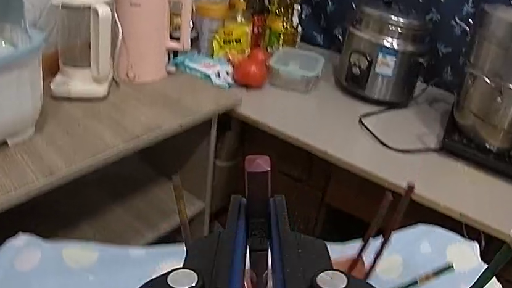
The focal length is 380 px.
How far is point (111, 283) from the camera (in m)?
0.438
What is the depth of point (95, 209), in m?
0.961
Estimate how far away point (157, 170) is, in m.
1.168
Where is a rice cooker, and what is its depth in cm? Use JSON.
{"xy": [382, 58], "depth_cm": 97.9}
